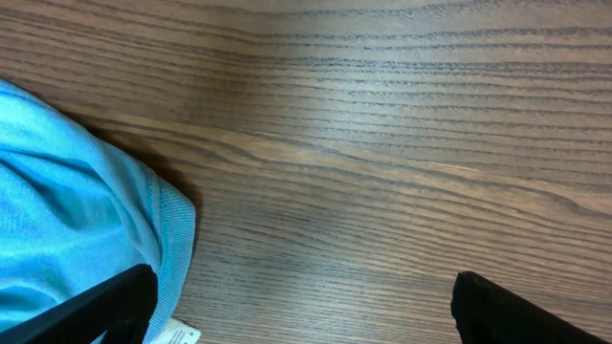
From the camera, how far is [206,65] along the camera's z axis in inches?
6.36

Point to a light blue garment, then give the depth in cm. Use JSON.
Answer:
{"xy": [66, 210], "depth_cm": 16.5}

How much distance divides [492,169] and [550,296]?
0.103 metres

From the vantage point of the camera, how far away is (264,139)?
6.78 inches

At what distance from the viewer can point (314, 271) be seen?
193 mm

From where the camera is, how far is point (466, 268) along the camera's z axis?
198 mm

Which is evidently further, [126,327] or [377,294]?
[377,294]

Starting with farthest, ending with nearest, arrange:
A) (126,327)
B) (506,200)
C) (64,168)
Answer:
(506,200) > (64,168) > (126,327)

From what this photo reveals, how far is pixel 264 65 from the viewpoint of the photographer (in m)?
0.163

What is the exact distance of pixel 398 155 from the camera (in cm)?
17.8

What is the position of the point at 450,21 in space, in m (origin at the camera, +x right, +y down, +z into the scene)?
(0.076, -0.080, 0.162)

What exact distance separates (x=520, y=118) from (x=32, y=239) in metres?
0.273

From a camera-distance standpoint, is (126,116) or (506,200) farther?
(506,200)

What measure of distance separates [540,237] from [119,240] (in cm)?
25.9

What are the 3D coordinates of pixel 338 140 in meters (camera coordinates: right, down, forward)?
(0.018, -0.018, 0.174)

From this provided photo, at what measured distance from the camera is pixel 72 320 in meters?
0.062

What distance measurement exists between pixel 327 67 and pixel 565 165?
0.508ft

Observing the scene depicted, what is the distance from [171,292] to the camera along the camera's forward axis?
0.603ft
